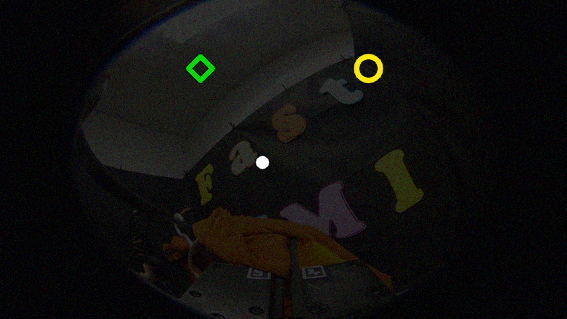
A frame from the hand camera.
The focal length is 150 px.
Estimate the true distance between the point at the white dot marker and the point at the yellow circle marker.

1.07 metres

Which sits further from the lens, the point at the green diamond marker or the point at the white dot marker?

The point at the green diamond marker

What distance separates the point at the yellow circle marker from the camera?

0.66 metres

